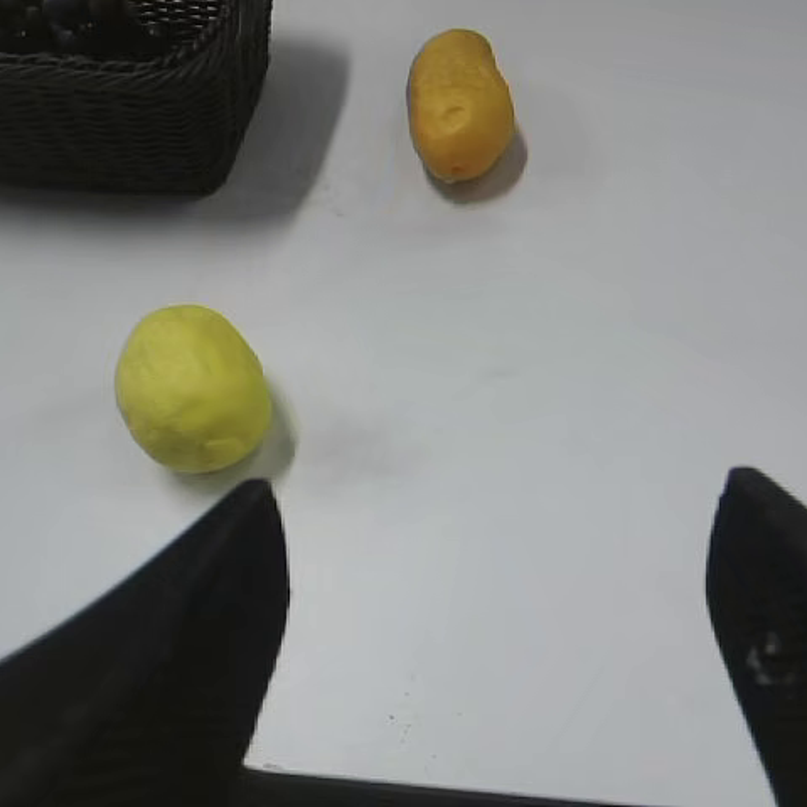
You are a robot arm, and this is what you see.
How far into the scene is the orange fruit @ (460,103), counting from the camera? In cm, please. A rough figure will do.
48 cm
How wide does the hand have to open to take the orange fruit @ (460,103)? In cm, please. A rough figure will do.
6 cm
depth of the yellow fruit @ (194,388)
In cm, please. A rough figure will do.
36 cm
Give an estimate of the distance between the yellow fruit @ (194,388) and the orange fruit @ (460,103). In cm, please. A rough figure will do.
23 cm
